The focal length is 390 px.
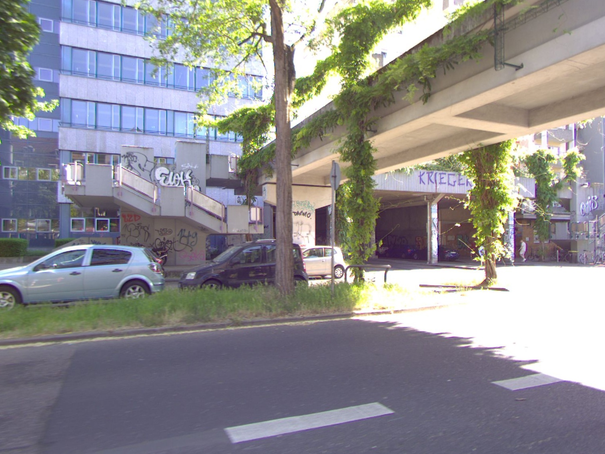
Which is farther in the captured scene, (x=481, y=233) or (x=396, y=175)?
(x=396, y=175)

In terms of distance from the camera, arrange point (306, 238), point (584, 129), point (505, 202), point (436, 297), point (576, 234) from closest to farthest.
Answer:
point (436, 297) < point (505, 202) < point (306, 238) < point (576, 234) < point (584, 129)

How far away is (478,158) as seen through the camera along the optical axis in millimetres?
14388

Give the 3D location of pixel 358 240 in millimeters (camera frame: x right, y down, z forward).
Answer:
(1690, 390, 12107)

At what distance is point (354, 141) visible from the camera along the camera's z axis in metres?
12.0

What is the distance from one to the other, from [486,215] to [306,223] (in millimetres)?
10319

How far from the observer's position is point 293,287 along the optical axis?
929 centimetres

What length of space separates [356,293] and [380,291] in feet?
2.86

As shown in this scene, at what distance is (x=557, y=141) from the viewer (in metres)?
46.6

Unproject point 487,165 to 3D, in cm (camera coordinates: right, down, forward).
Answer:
(653, -211, 1448)

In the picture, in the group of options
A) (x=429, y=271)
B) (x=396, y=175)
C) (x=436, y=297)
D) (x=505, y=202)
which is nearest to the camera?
(x=436, y=297)

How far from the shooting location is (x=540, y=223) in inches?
1307

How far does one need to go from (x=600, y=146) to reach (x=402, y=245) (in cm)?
2905

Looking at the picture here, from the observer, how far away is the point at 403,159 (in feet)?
55.4

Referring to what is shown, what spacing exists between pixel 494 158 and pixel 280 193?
9.11m

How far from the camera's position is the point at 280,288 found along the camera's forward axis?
331 inches

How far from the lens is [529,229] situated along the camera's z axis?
3789cm

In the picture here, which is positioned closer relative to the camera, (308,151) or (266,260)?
(266,260)

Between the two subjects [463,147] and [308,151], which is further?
[308,151]

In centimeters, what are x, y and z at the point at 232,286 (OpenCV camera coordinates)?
(-163, 132, 908)

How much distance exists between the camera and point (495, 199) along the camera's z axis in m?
14.5

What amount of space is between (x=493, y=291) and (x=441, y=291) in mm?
2635

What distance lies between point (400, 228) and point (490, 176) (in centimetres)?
2966
